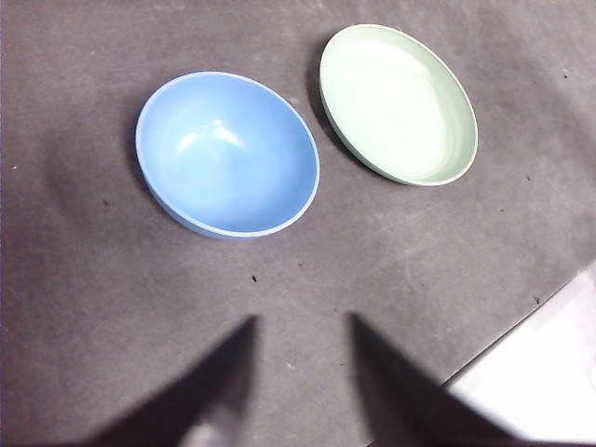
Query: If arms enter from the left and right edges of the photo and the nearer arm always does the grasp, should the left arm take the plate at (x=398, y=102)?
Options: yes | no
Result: no
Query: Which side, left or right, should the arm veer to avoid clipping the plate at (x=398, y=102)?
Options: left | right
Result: left
